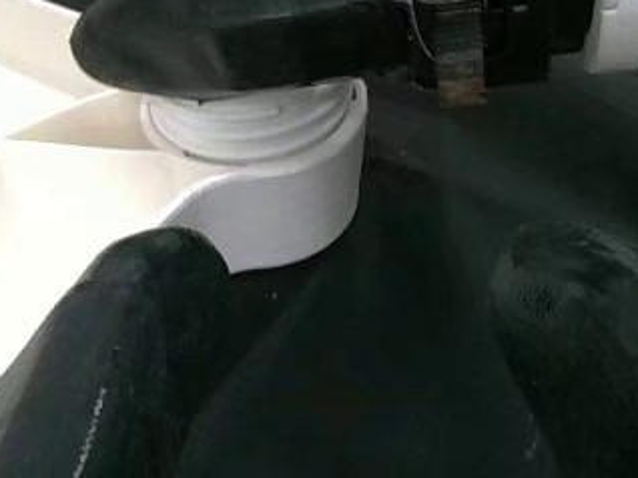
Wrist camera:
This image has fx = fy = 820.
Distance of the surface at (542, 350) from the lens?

8.8 centimetres

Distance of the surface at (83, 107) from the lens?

20.2 centimetres

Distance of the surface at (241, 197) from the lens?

19.1 centimetres

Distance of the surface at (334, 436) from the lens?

19.2 centimetres

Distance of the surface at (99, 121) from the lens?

20.4 centimetres

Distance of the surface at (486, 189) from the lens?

24.5 centimetres

